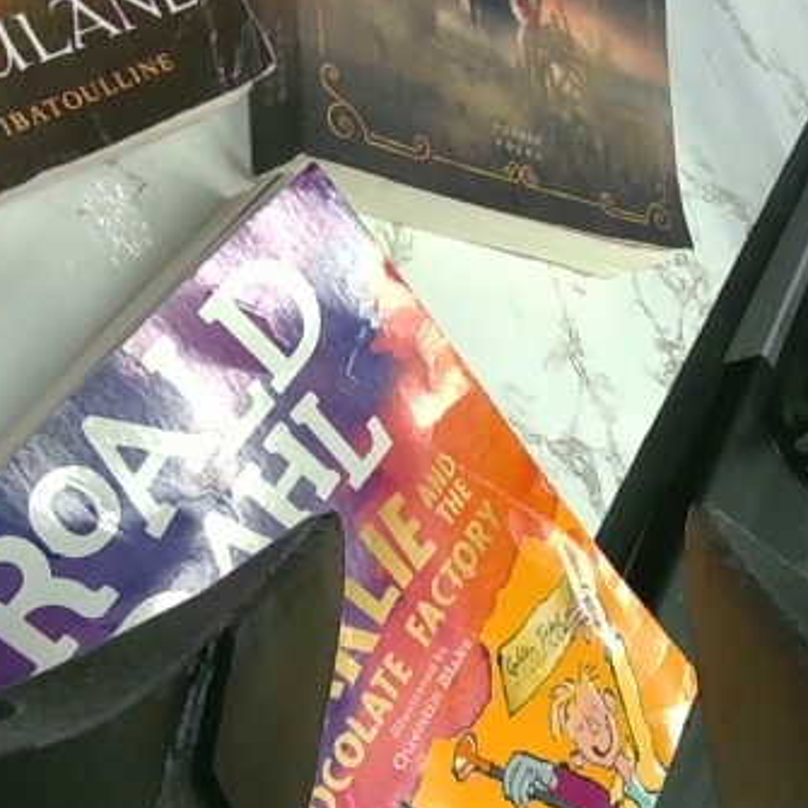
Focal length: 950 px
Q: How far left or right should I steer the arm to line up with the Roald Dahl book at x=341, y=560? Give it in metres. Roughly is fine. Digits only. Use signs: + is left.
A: 0.03
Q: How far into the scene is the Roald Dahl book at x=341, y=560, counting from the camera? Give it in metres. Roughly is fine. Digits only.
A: 0.15
